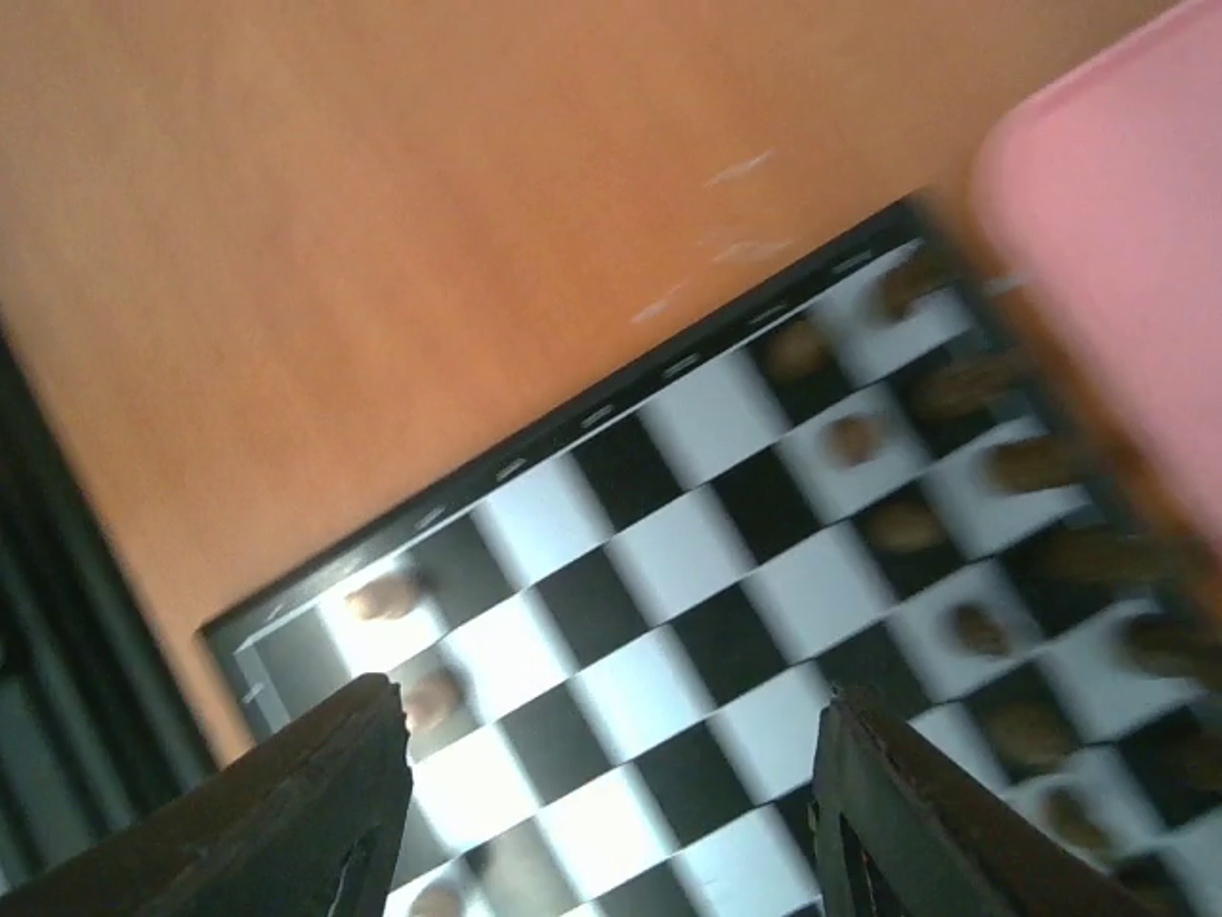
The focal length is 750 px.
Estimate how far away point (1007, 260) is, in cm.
24.7
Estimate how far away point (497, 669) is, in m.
0.242
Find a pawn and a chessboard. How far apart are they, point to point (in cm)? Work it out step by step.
Pawn: at (974, 629), depth ≈ 22.6 cm
Chessboard: at (837, 488), depth ≈ 23.4 cm
Offset across the image ≈ 5.8 cm
Depth offset = 23.4 − 22.6 = 0.8 cm
Straight-line distance = √(offset across the image² + depth offset²) = √(5.8² + 0.8²) = 5.9 cm
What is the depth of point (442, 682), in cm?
24.4
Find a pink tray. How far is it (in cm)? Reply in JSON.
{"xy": [1100, 172], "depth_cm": 24.4}
